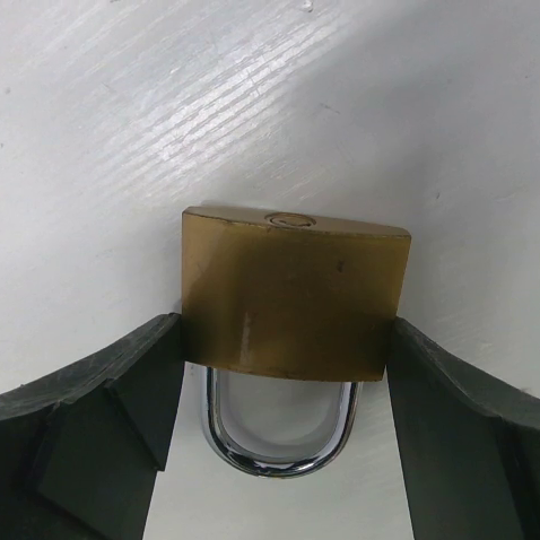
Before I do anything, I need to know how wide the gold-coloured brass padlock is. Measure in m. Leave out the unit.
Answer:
0.066
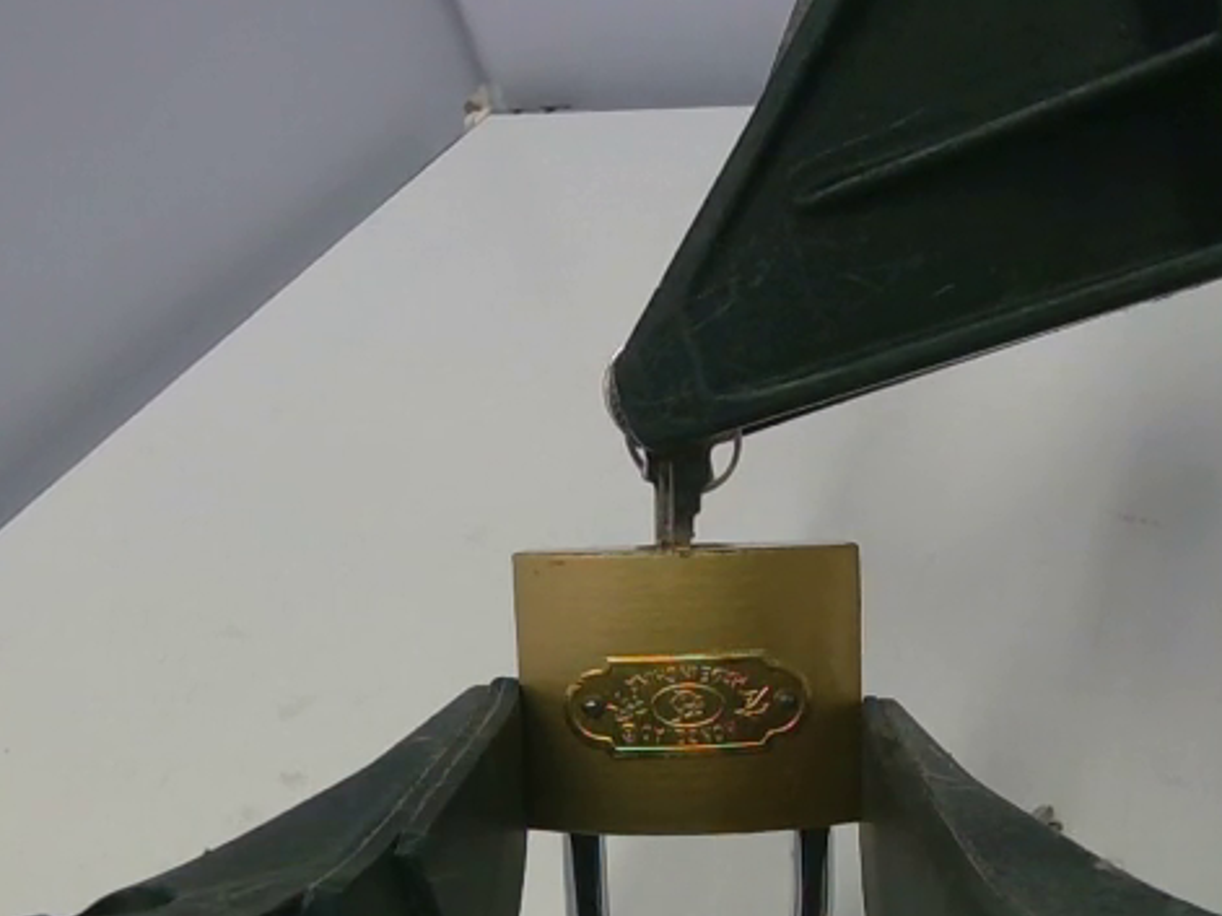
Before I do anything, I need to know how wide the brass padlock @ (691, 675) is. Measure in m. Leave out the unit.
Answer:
0.046
